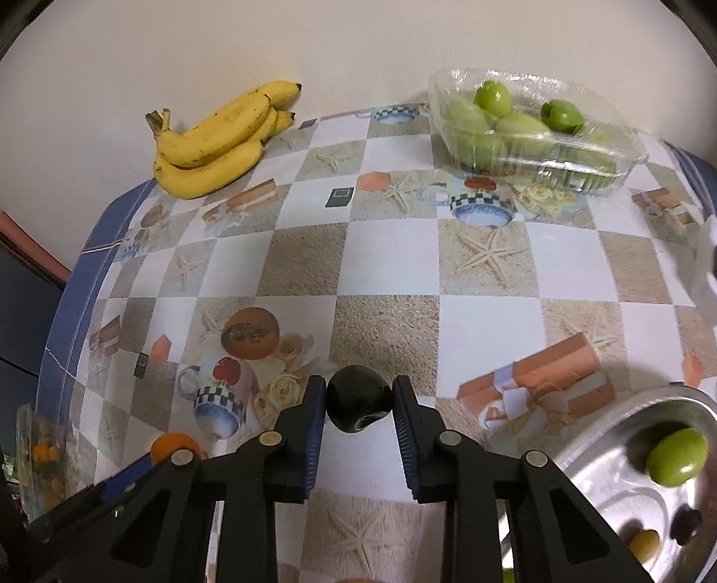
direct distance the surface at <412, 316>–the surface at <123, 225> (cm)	50
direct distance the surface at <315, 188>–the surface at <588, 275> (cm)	23
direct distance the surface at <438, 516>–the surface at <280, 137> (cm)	41
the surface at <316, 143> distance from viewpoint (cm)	30
